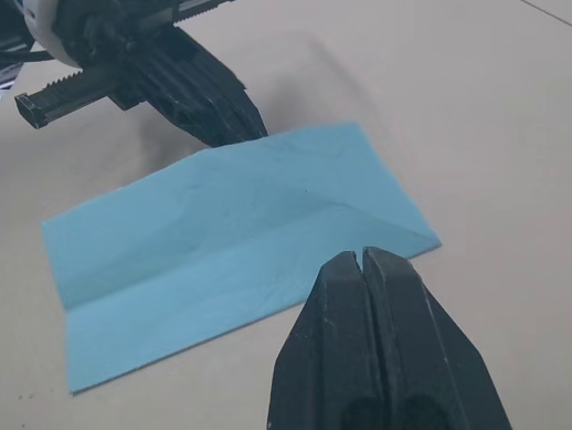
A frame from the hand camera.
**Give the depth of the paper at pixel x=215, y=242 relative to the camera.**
0.175 meters

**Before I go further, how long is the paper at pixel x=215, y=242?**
0.146 meters

